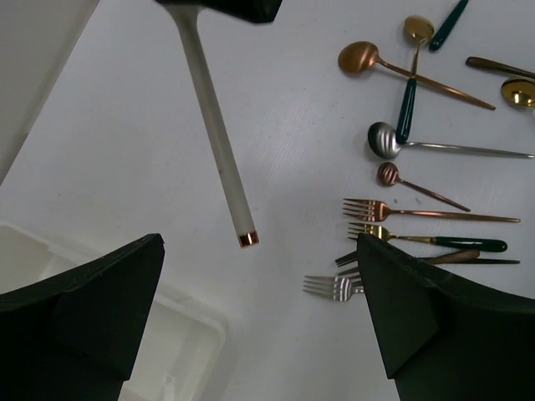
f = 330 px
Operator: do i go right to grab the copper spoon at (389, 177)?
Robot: Yes.
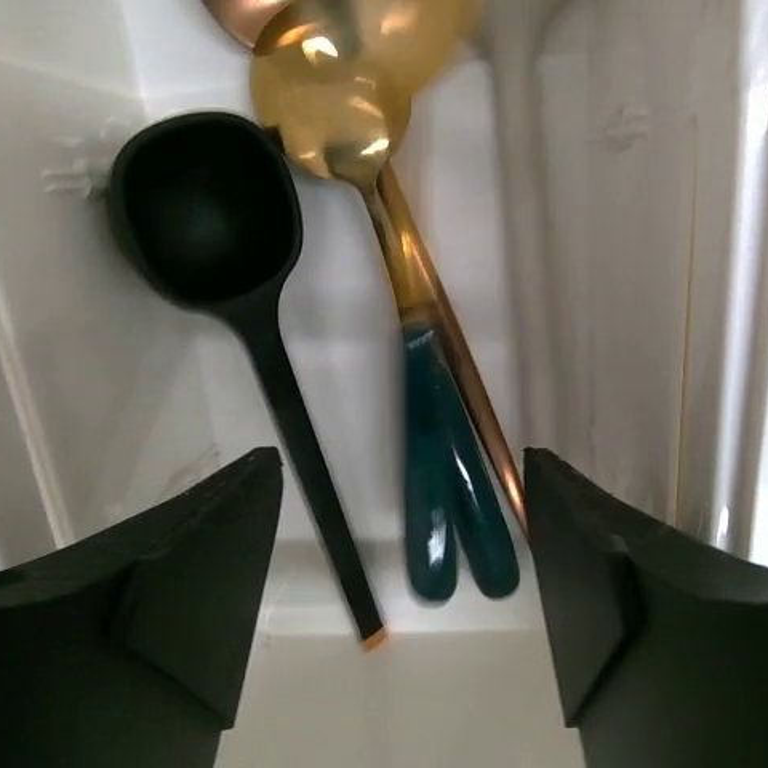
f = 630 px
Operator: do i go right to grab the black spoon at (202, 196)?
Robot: No.
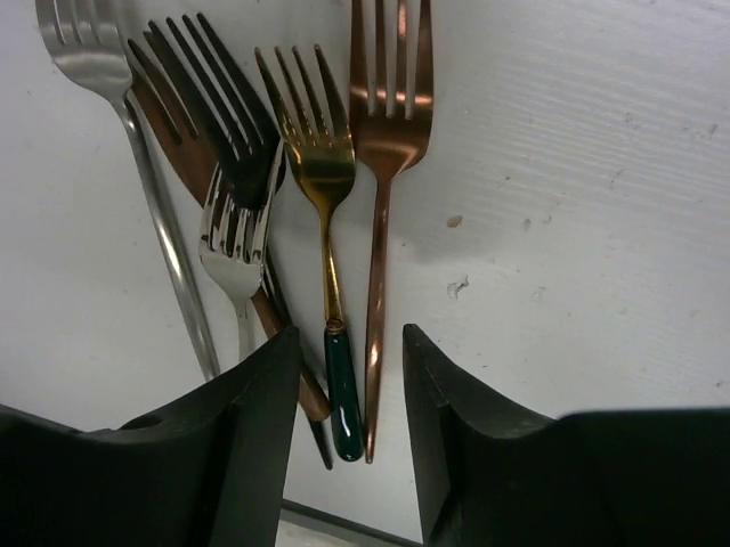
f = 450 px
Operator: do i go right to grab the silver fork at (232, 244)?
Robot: No.
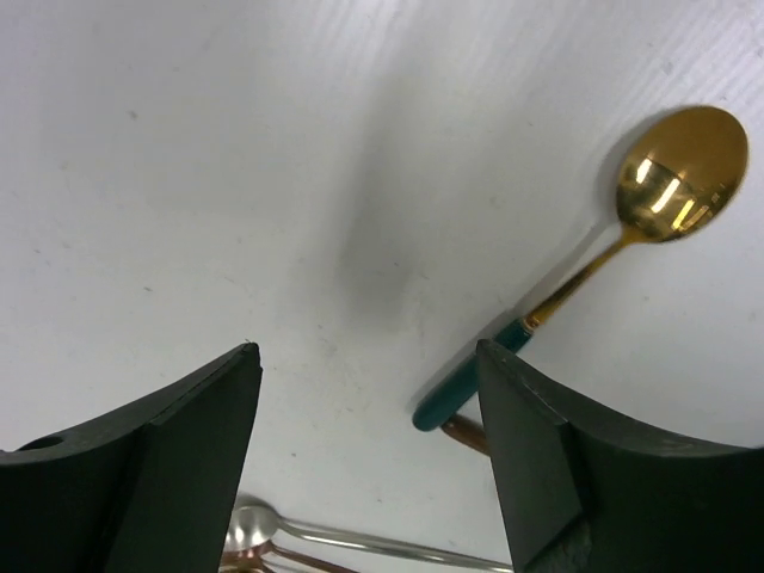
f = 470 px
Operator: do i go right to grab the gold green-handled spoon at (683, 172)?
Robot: Yes.
